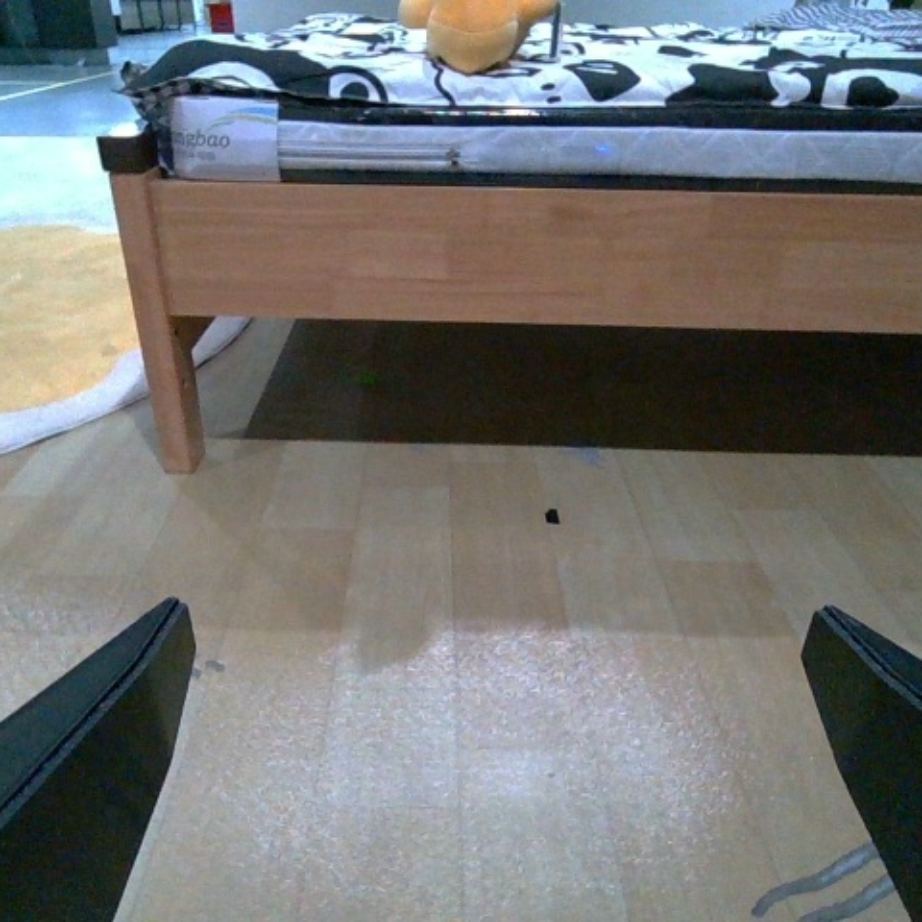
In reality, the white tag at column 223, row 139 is 8.3 cm wide.
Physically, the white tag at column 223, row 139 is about 11.8 cm in length.
